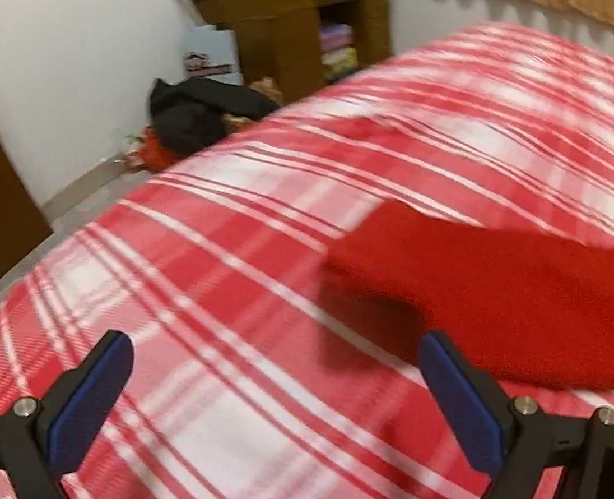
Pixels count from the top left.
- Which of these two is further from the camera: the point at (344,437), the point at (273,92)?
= point at (273,92)
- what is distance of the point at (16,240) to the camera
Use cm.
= 106.5
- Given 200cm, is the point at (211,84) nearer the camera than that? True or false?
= true
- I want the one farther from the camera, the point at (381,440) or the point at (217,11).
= point at (217,11)
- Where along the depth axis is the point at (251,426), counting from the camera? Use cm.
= 14.1
